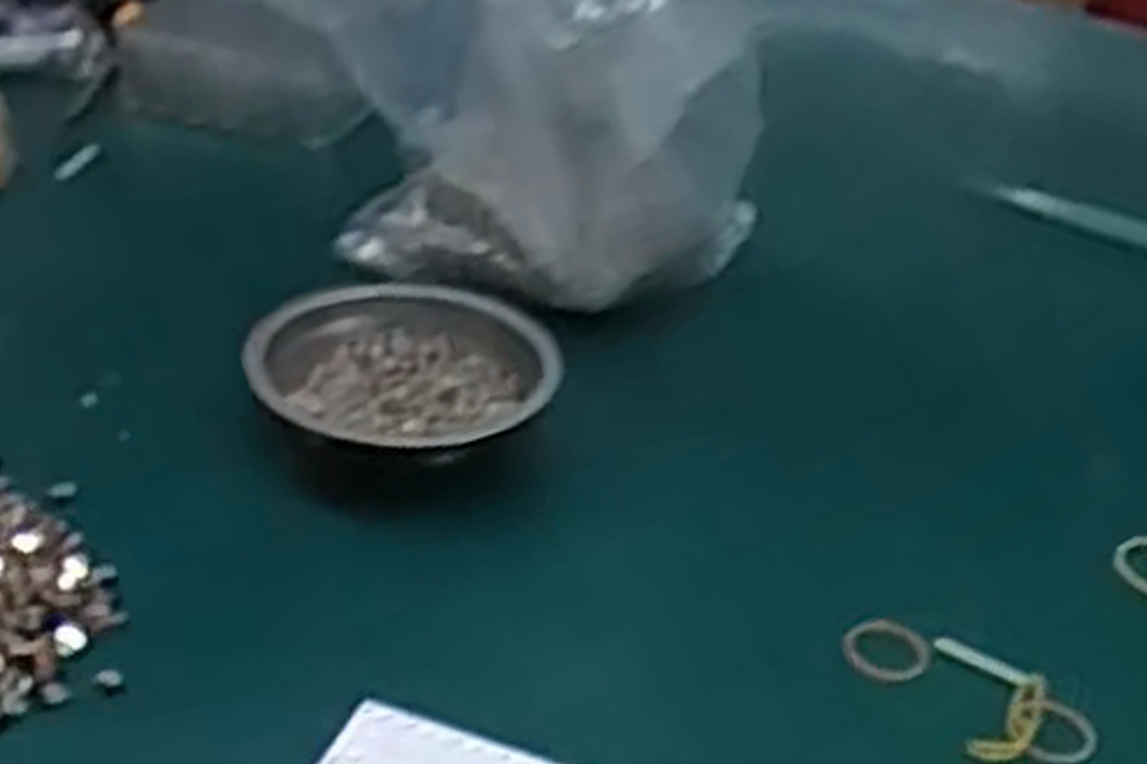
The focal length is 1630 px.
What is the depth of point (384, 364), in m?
0.69
